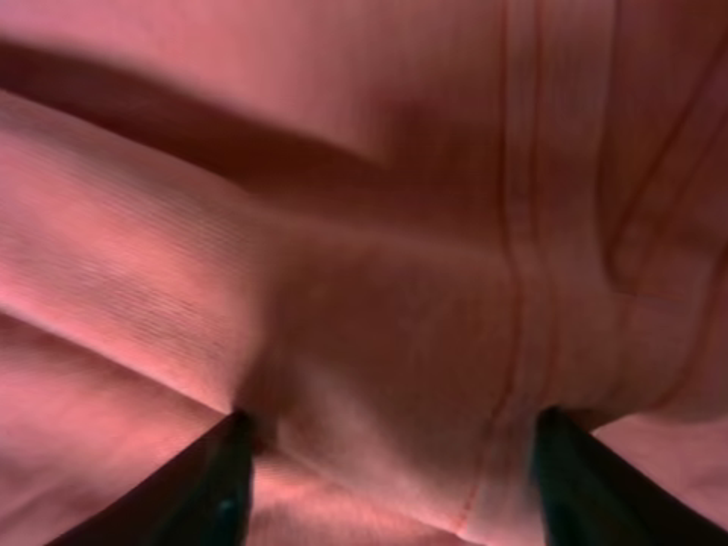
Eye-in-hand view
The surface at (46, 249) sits 9.6 centimetres from the camera.
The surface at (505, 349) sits 9.6 centimetres from the camera.
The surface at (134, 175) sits 9.4 centimetres from the camera.
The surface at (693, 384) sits 9.7 centimetres from the camera.
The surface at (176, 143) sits 10.3 centimetres from the camera.
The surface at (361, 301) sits 9.6 centimetres from the camera.
